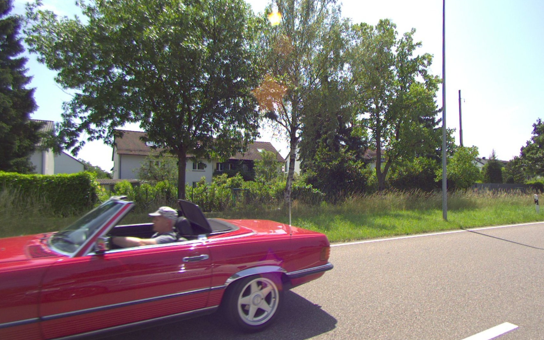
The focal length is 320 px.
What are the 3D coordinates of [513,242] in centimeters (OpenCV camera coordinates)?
(590, 171, 754)

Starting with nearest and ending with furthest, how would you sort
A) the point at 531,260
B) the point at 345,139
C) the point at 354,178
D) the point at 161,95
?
the point at 531,260, the point at 161,95, the point at 354,178, the point at 345,139

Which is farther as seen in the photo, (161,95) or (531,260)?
(161,95)

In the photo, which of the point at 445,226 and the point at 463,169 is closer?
the point at 445,226

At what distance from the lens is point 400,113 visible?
2066 centimetres

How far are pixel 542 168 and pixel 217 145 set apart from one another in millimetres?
38036

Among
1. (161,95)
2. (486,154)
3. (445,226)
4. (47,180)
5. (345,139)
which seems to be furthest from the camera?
(486,154)

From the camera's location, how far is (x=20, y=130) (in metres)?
21.8

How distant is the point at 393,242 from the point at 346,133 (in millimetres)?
20596

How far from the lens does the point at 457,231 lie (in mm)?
9448

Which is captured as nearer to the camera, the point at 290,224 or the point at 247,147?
the point at 290,224

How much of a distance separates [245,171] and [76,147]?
3717 centimetres

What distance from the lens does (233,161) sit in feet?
160

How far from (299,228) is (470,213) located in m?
12.7

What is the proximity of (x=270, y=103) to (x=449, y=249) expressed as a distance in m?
8.00

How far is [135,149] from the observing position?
42.3m

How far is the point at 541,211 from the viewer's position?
1409cm

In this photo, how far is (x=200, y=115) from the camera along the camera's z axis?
15497 mm

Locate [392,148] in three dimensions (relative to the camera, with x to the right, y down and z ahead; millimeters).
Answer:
(7970, -1363, 20741)

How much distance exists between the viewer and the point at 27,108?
72.2ft

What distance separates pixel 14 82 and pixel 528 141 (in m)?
49.0

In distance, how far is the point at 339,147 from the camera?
941 inches

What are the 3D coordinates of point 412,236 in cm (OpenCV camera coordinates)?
(380, 173, 845)
